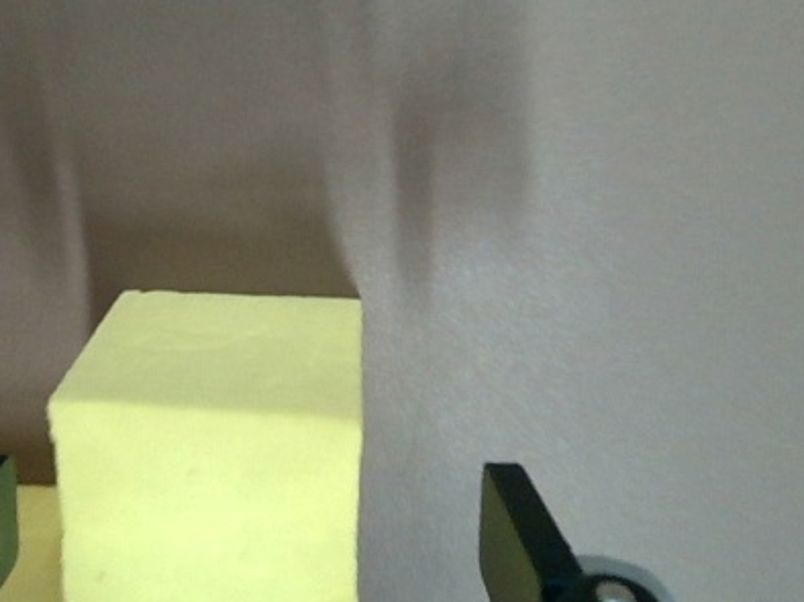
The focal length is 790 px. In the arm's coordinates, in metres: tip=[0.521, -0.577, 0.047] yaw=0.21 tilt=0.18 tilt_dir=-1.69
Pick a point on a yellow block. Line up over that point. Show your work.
Yellow block: at (205, 419)
Where the gripper would land: (250, 503)
Offset right in the image: about -0.006 m
Offset up in the image: about 0.026 m
Image right, in the arm's axes = (cos(yaw), sin(yaw)) = (cos(0.21), sin(0.21)) = (0.978, 0.208)
Image up, in the arm's axes = (-sin(yaw), cos(yaw)) = (-0.208, 0.978)
Move = offset right * image right + offset up * image up = -0.006 * (0.978, 0.208) + 0.026 * (-0.208, 0.978) = (-0.011, 0.024) m
New position = tip + move = (0.521, -0.577) + (-0.011, 0.024) = (0.510, -0.553) m
Distance to move = sqrt((-0.011)^2 + 0.024^2) = 0.026 m
Lined up before the move (within 0.02 m)? 0.026 >= 0.02, so no
